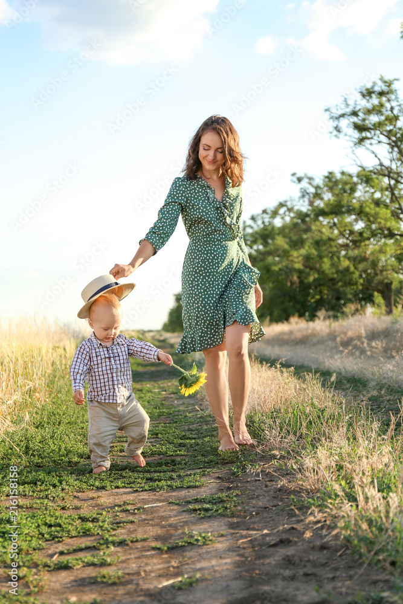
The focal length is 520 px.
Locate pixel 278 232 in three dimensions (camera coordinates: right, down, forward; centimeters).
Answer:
(470, -421, 3191)

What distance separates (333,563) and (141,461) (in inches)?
90.4

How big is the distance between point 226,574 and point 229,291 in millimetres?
2446

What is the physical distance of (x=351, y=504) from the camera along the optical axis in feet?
7.93

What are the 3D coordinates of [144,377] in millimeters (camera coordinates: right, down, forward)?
(-1257, 1661, 11492)

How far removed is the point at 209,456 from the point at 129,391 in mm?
846

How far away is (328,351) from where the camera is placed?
12.8 meters

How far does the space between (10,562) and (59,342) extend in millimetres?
7029

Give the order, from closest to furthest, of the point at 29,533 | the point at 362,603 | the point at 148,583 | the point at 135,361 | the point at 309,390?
the point at 362,603 < the point at 148,583 < the point at 29,533 < the point at 309,390 < the point at 135,361

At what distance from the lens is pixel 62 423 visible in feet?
18.6

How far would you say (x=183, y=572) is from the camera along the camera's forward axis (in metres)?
2.28

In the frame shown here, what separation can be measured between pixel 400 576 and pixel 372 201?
68.6 feet

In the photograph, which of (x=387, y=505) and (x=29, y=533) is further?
(x=29, y=533)

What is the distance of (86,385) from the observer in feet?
26.2

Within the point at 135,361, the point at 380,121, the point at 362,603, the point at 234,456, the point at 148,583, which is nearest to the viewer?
the point at 362,603

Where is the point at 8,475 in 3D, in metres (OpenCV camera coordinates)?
(-1.50, 1.35, 4.08)

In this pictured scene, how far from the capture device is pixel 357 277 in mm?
24656

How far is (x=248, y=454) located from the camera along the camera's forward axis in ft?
13.3

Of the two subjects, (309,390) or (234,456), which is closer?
(234,456)

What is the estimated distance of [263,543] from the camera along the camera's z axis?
2.49 m

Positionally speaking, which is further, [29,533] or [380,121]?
[380,121]

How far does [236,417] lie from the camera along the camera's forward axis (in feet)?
13.9

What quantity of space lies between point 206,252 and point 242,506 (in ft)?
6.69
